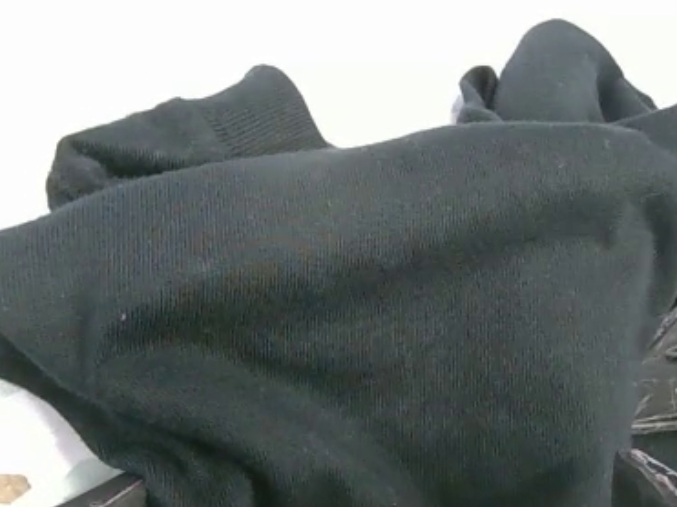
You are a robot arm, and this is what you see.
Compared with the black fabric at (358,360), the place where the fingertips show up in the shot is lower.
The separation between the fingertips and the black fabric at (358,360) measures 3.0 centimeters.
